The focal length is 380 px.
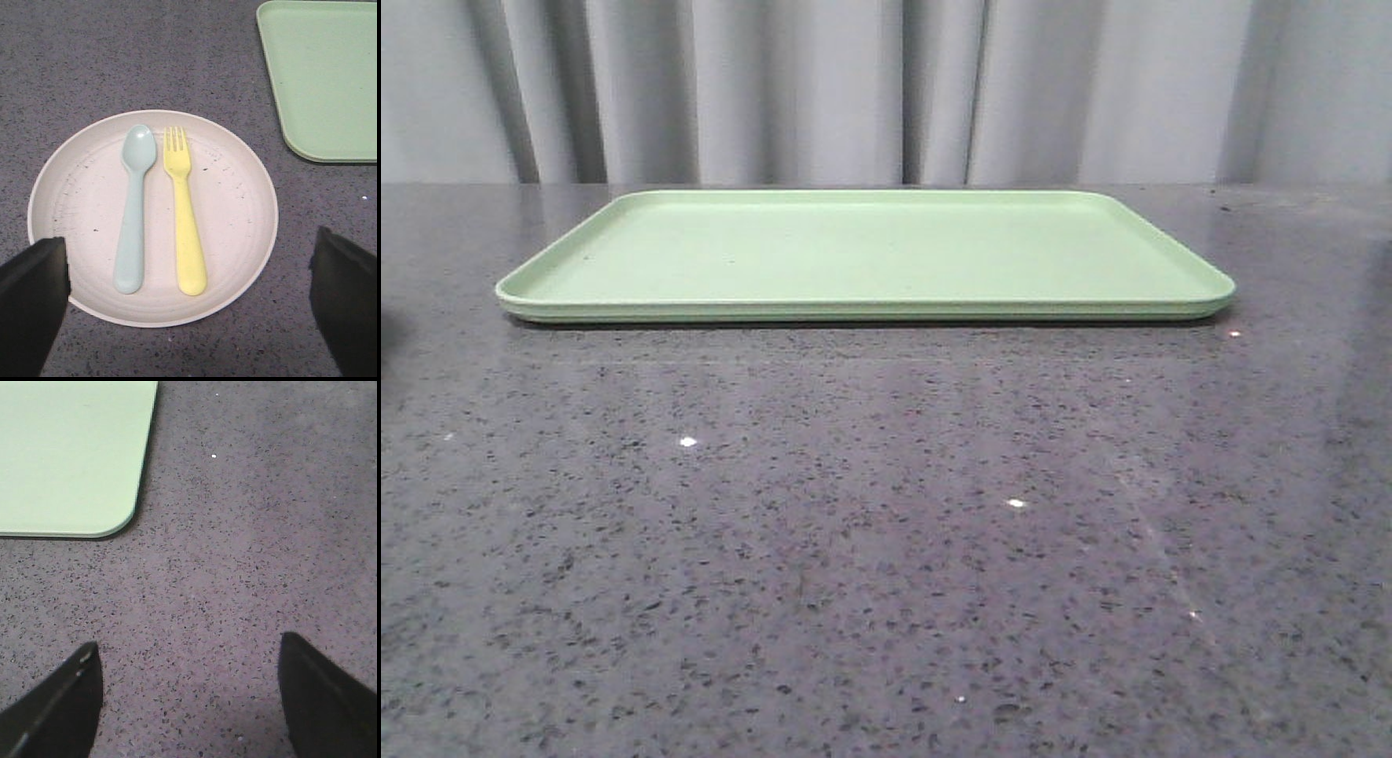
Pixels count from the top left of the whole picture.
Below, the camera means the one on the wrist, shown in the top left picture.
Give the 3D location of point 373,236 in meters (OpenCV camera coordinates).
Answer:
(0.157, 0.041, 0.332)

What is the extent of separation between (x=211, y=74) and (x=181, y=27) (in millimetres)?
95

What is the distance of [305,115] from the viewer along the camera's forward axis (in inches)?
16.02

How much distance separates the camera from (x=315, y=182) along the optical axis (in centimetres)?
36.3

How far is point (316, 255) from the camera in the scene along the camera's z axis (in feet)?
0.37

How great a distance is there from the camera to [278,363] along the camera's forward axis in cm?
27.6

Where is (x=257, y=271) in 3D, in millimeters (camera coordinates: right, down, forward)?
(51, 61, 287)

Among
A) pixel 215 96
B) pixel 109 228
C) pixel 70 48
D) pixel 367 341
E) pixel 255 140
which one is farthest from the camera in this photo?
pixel 70 48

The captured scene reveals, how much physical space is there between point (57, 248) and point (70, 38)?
42.8 centimetres

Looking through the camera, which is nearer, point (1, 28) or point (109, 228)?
point (109, 228)

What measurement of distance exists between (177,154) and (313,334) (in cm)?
18.9

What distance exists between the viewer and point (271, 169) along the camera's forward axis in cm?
37.1

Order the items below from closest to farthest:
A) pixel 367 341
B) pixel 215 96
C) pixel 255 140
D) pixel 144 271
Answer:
pixel 367 341 → pixel 144 271 → pixel 255 140 → pixel 215 96

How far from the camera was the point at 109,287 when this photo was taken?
0.30 m

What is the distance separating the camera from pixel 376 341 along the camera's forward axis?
81mm

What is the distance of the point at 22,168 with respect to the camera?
1.172ft

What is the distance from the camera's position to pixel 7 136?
1.232 feet

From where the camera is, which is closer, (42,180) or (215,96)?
(42,180)

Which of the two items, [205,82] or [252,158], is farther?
[205,82]

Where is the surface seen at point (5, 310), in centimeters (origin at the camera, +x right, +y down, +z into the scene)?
(-3.6, 2.4, 7.7)

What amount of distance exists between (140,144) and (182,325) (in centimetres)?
16.6

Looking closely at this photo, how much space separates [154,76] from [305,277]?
26.7 cm

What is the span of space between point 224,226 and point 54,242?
242 mm
